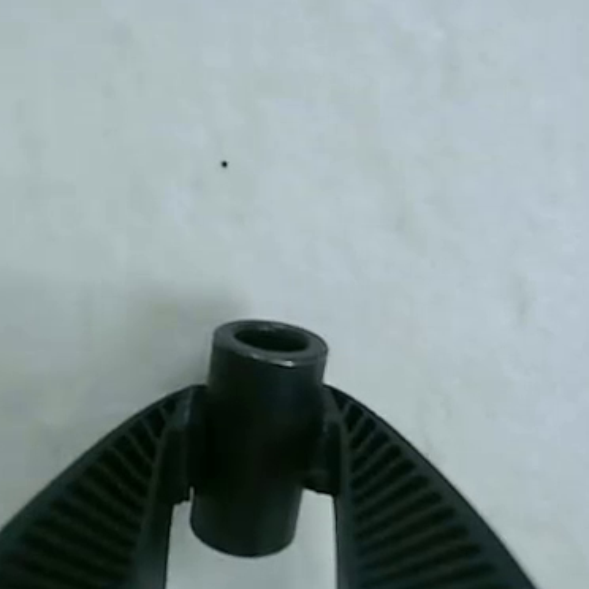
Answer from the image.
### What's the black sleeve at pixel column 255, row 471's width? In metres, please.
0.021m

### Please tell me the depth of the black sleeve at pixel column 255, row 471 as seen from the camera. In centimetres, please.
12.6cm

